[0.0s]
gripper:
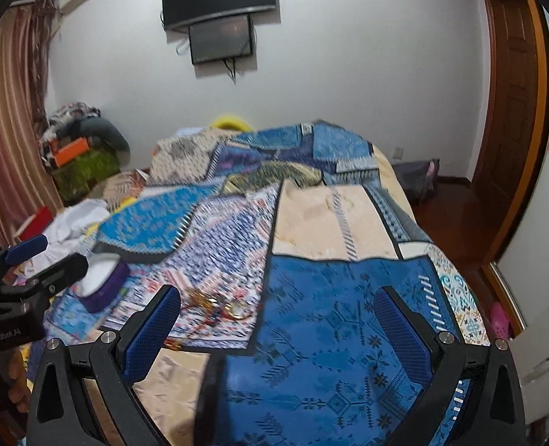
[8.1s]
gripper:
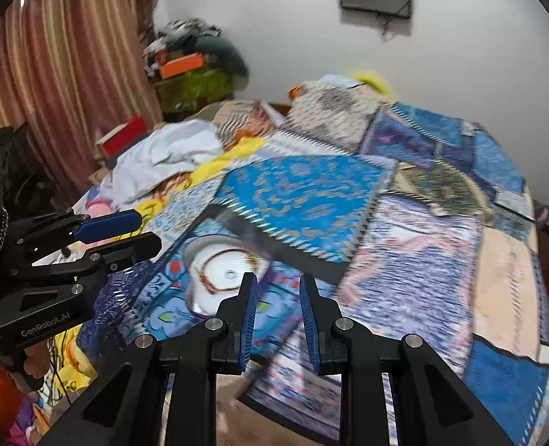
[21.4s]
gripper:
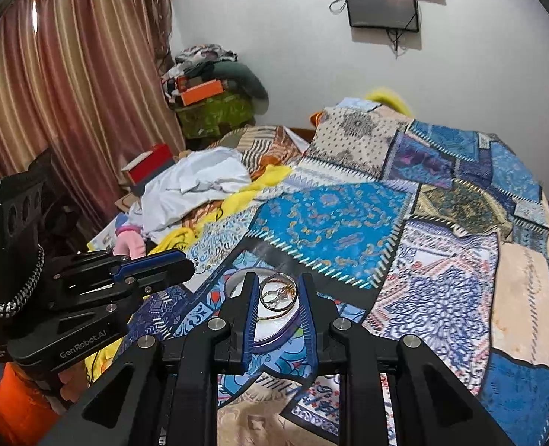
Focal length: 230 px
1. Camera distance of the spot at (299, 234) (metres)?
0.34 m
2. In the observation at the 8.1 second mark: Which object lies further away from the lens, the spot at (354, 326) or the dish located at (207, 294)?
the dish located at (207, 294)
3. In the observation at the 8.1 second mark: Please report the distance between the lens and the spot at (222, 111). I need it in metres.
1.03 m
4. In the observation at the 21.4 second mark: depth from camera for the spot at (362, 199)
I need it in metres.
0.40 m
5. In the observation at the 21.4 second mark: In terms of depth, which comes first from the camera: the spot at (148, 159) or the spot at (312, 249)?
the spot at (312, 249)
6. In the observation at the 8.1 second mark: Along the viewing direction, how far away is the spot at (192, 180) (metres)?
0.48 m
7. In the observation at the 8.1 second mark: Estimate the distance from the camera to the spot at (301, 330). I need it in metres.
0.18 m
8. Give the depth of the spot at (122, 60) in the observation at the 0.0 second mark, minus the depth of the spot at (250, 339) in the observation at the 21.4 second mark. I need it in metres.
1.03 m
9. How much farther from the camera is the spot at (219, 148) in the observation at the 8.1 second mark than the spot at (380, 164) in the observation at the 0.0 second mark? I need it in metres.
0.13 m
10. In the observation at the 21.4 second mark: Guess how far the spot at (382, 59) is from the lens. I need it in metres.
0.99 m
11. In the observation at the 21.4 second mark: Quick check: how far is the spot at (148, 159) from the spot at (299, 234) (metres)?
1.05 m
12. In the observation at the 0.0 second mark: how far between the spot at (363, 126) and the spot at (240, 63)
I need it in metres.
0.95 m
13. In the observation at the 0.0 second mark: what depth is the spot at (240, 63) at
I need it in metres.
1.21 m
